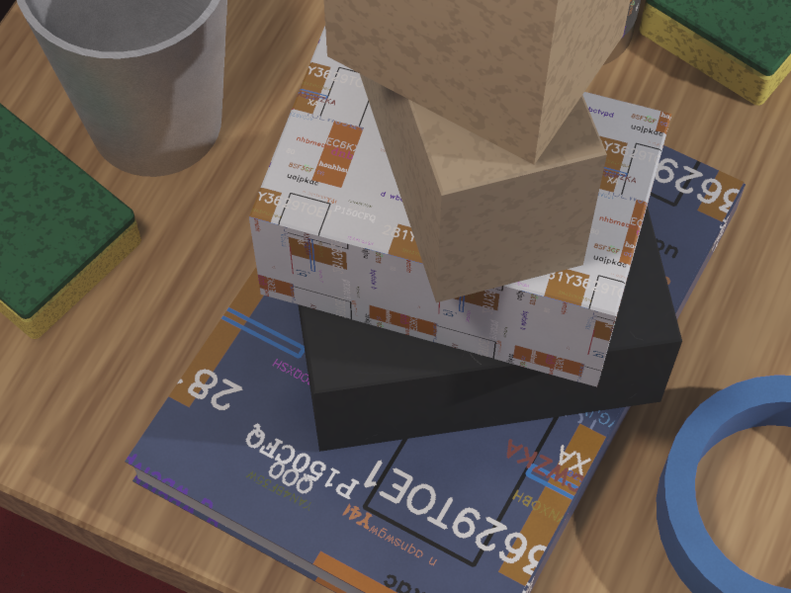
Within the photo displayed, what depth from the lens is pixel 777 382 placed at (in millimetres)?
660

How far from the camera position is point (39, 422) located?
2.223ft

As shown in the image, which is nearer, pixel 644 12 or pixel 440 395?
pixel 440 395

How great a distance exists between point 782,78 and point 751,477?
190 mm

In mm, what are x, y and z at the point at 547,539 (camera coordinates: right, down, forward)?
(57, 91, 632)

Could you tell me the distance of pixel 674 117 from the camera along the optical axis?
744mm

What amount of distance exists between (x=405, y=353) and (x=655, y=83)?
0.719 feet

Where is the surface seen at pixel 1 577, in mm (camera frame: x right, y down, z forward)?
(-306, 219, 1304)

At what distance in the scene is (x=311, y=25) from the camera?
767 mm

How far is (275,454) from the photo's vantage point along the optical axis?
2.125 feet

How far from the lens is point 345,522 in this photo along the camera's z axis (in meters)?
0.635

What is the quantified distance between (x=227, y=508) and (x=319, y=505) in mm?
35

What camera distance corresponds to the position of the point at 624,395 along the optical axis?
0.645 metres

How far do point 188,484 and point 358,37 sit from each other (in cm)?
22.5

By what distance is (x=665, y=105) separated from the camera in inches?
29.41

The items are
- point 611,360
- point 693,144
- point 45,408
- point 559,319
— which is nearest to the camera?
point 559,319

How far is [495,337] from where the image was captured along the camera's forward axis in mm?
587

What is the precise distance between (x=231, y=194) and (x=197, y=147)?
0.082 ft

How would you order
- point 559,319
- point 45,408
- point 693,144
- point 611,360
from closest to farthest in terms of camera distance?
point 559,319
point 611,360
point 45,408
point 693,144

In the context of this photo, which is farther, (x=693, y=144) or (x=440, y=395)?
(x=693, y=144)

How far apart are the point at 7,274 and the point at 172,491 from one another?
0.370 ft

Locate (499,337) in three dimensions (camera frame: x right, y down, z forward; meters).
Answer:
(0.036, 0.014, 0.586)
